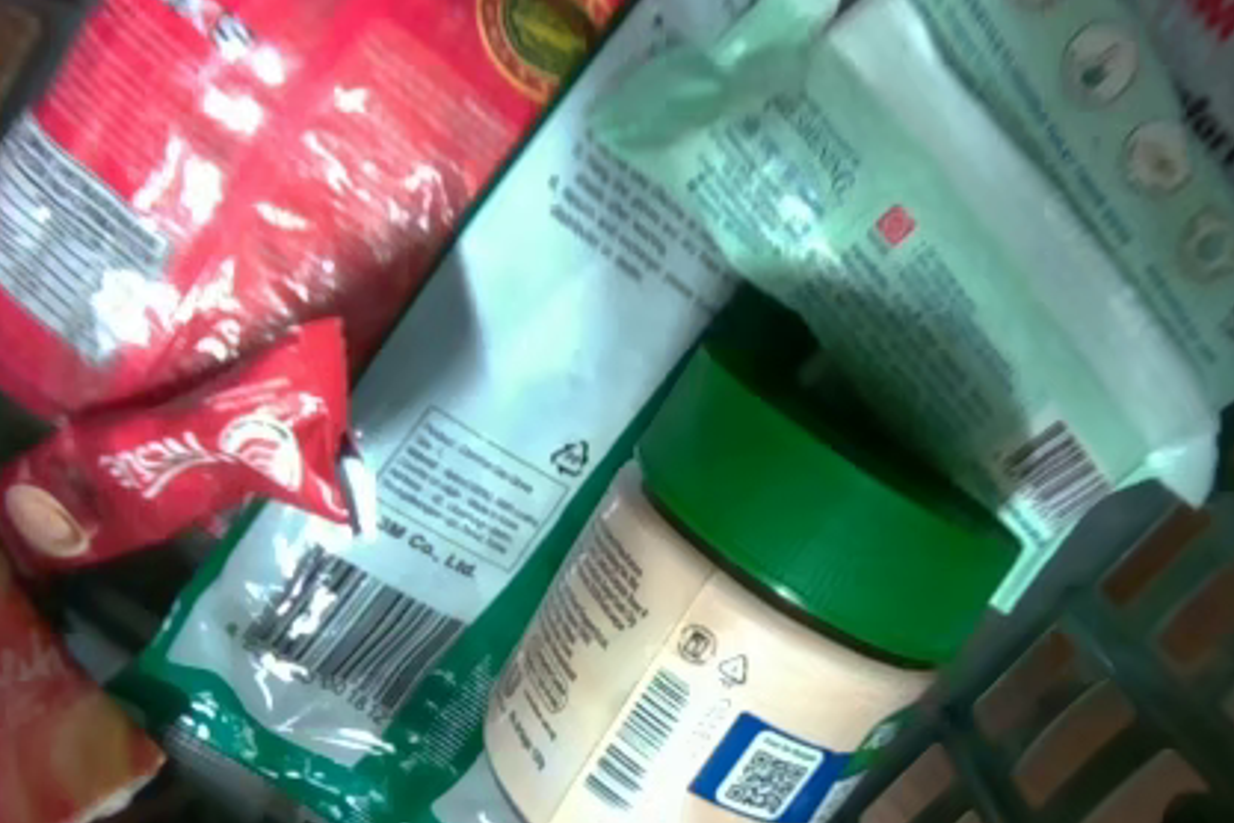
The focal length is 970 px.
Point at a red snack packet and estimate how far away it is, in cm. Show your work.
Position in the image: (247, 161)
Edges: (86, 25), (426, 267)
Size in the image = √((426 − 86)² + (267 − 25)²) = 417 px
Real size ≈ 7.0 cm
Distance from the camera = focal length × real size / size in the image = 970 × 7.0 / 417 = 16.3 cm
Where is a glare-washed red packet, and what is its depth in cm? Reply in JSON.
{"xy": [149, 463], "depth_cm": 17.0}
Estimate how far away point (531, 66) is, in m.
0.168
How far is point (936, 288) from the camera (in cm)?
16.2
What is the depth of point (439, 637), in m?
0.205
